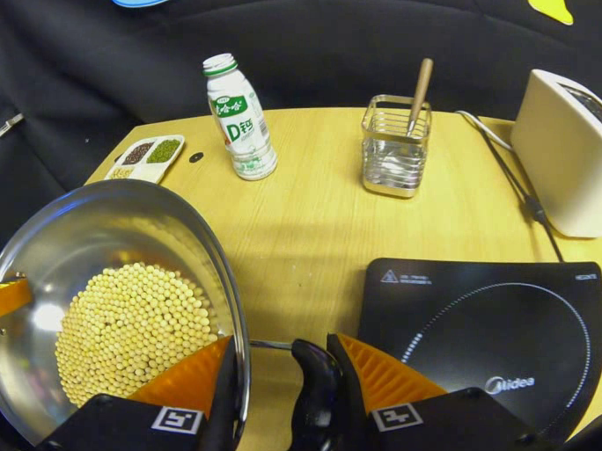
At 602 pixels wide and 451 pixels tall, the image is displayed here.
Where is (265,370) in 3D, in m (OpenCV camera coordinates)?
(-0.032, 0.161, 0.242)

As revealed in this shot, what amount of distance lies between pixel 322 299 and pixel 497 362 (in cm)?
18.8

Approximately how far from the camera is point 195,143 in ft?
1.70

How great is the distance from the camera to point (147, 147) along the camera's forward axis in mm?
511

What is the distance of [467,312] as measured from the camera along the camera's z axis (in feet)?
0.65

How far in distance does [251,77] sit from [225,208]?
407 millimetres

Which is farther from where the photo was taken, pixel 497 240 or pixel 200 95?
pixel 200 95

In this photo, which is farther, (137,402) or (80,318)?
(80,318)

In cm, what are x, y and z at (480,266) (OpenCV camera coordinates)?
(16.6, 4.4, 22.1)

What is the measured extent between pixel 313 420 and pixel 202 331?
12.1 centimetres

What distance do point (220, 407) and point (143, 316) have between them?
0.15 meters

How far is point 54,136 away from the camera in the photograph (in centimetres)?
51.4

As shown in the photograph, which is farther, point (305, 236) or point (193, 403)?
point (305, 236)

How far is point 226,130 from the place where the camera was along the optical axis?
0.34 meters

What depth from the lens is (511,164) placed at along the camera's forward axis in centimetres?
36.0

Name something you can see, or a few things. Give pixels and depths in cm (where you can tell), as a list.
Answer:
- white toaster (582, 152)
- wooden stick (422, 85): 30.5 cm
- milk bottle (239, 121): 32.9 cm
- black induction cooktop (483, 323): 18.7 cm
- wooden table (318, 236): 33.6 cm
- pot (106, 236): 20.4 cm

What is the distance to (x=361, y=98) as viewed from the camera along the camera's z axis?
1.973ft

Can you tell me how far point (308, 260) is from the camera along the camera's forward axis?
31.7 cm
